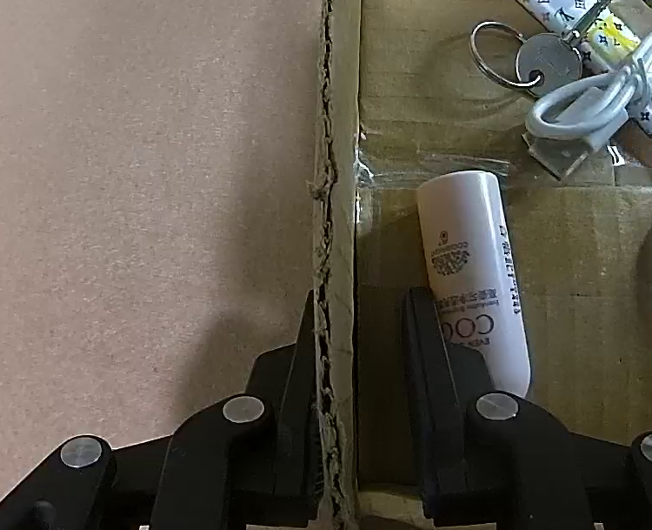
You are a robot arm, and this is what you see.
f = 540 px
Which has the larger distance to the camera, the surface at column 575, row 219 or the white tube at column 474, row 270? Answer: surface at column 575, row 219
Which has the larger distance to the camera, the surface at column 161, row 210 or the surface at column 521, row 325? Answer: surface at column 161, row 210
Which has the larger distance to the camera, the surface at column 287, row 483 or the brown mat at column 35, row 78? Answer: brown mat at column 35, row 78
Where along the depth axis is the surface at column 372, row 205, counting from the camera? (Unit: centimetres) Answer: 14
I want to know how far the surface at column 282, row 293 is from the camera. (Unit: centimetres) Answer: 14
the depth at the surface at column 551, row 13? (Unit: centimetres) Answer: 14
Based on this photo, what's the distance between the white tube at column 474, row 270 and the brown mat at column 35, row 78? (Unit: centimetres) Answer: 15
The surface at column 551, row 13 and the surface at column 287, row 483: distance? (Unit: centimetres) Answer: 15
